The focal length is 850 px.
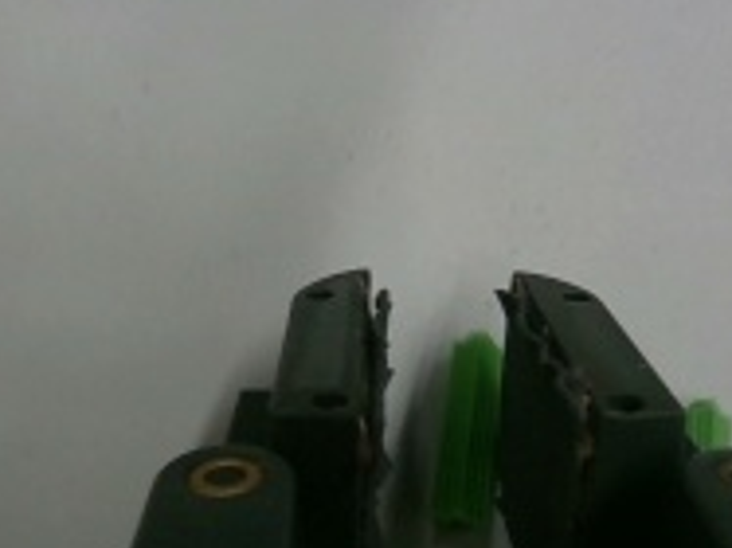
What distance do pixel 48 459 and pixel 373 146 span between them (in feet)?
0.213

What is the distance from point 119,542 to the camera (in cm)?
10.2

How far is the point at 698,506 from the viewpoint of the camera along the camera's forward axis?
0.216 feet

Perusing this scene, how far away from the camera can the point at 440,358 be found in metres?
0.116

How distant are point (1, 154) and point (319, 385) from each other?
3.00 inches

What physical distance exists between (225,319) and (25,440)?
30 mm

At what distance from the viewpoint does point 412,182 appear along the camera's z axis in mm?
129

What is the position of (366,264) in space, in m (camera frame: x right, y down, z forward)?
(0.000, -0.001, 0.122)

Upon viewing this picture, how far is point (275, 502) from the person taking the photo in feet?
0.219

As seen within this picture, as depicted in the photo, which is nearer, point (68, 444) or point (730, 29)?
point (68, 444)

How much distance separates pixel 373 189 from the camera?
5.05 inches

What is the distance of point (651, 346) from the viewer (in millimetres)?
119

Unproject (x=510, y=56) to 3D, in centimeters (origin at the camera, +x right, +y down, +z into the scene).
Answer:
(2.4, -3.6, 14.2)

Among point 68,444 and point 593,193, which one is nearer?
point 68,444

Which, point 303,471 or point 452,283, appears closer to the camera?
point 303,471

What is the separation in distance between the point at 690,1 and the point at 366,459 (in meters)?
0.114

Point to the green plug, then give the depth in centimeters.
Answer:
[467, 432], 10.2 centimeters

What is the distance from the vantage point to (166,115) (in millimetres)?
132
